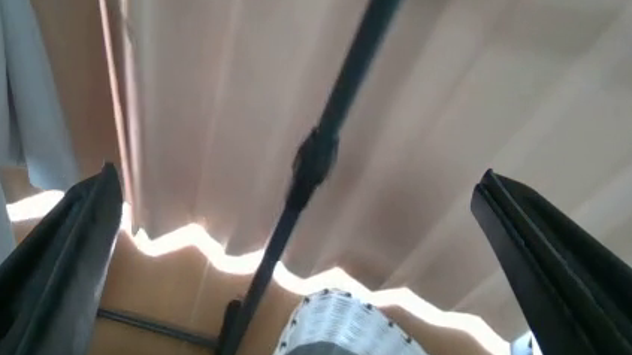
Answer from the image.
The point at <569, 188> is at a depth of 83.4 centimeters.
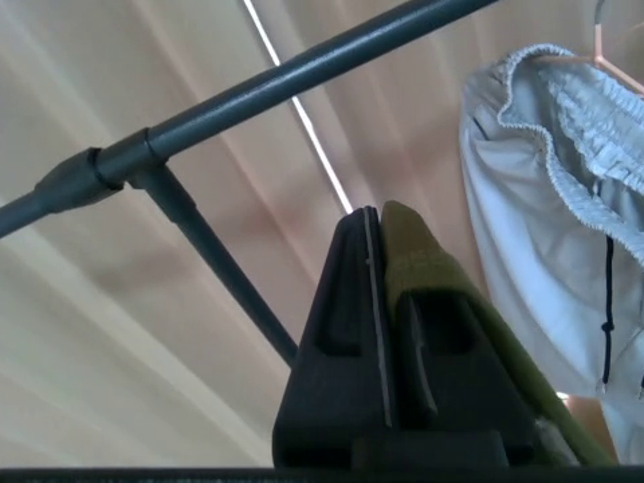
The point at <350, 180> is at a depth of 69.7 centimeters.
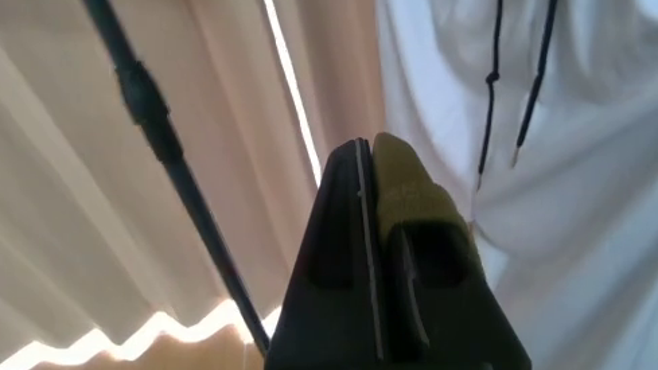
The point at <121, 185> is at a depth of 90.2 centimeters.
